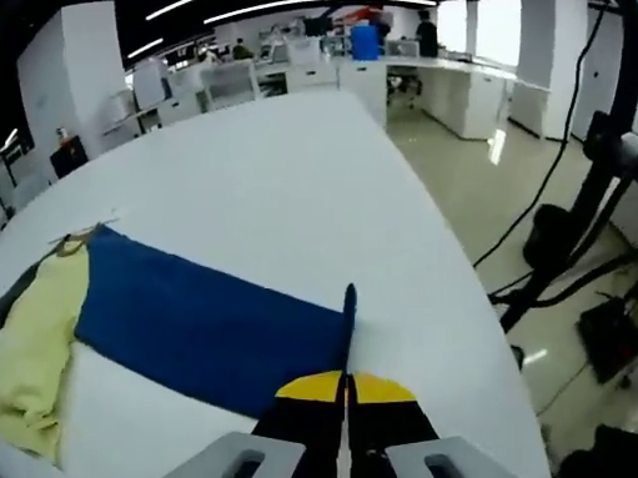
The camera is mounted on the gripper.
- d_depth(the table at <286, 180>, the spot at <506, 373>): 0.216 meters
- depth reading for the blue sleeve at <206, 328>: 0.184 meters
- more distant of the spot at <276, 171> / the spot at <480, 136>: The spot at <480, 136>
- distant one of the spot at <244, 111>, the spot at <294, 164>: The spot at <244, 111>
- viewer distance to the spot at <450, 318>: 0.169 meters
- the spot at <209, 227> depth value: 0.288 meters
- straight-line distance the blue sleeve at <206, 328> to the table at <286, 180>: 0.221 meters
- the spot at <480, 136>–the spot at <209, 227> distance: 2.761 meters
